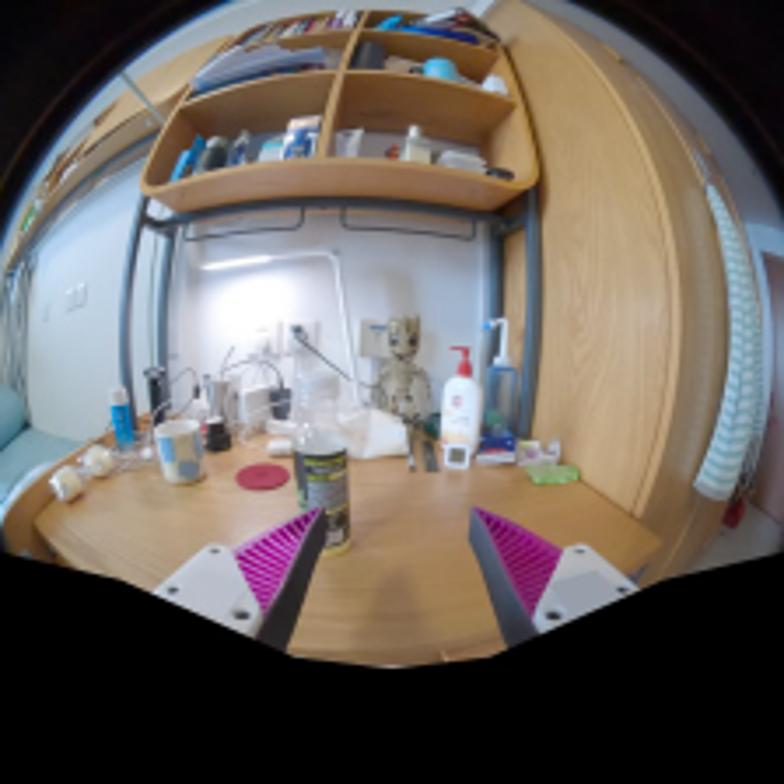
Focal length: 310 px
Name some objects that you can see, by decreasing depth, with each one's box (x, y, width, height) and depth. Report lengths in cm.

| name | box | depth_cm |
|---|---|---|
| blue bottle | [483, 318, 35, 120] | 63.7 |
| wooden groot figurine | [378, 318, 52, 106] | 63.5 |
| blue small box | [480, 434, 38, 18] | 55.4 |
| white pump bottle | [441, 346, 42, 109] | 53.2 |
| green packet | [528, 466, 53, 17] | 44.9 |
| clear plastic bottle | [402, 126, 28, 38] | 44.3 |
| red round coaster | [234, 466, 56, 24] | 43.1 |
| white mug | [154, 420, 49, 63] | 36.1 |
| clear plastic bottle | [294, 357, 56, 199] | 25.1 |

